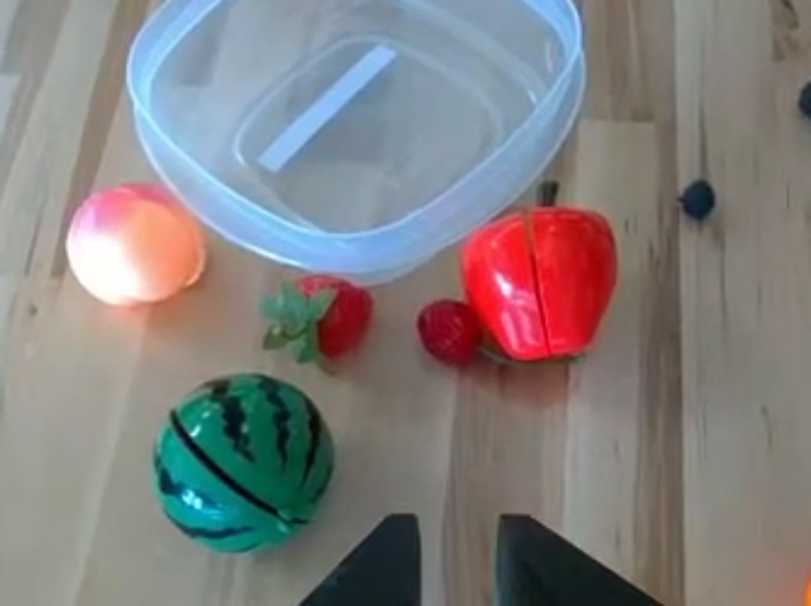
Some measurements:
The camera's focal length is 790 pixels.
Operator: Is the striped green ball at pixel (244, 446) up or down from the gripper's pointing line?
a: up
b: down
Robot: b
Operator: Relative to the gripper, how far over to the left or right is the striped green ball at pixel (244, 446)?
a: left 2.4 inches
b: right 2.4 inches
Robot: a
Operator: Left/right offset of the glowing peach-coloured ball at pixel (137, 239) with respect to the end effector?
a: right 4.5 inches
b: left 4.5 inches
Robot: b
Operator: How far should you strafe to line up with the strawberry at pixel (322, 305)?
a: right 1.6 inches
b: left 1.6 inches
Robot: b
